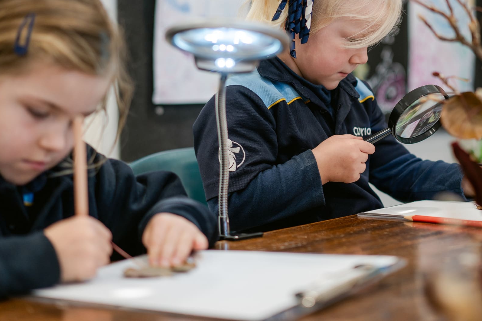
What's the overall length of the magnifying glass lens at pixel column 420, row 116 (m)? Leave out the unit.
0.07
